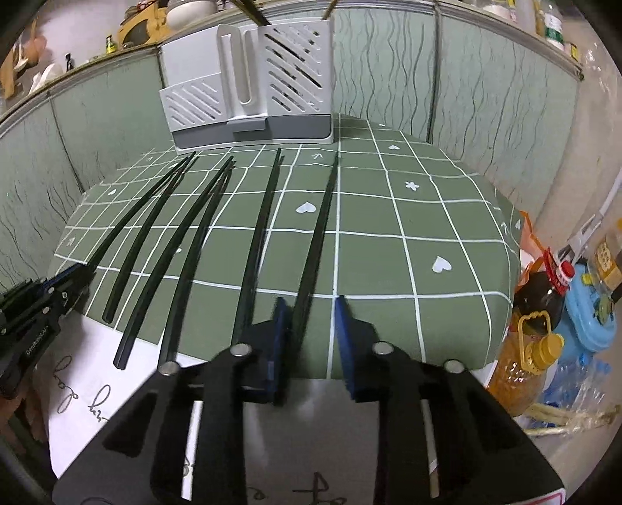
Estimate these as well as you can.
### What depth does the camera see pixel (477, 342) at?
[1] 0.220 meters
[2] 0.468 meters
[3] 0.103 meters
[3] 0.103 meters

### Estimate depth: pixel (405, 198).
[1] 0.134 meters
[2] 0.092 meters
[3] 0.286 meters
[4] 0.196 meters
[4] 0.196 meters

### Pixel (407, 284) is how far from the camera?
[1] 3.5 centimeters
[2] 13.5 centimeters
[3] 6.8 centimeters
[2] 13.5 centimeters

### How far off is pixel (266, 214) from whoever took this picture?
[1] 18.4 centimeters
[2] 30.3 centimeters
[1] 18.4 centimeters

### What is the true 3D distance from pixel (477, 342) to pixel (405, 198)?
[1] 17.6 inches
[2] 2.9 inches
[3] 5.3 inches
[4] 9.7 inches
[3] 5.3 inches

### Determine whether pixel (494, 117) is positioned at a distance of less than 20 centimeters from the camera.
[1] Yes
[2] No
[2] No

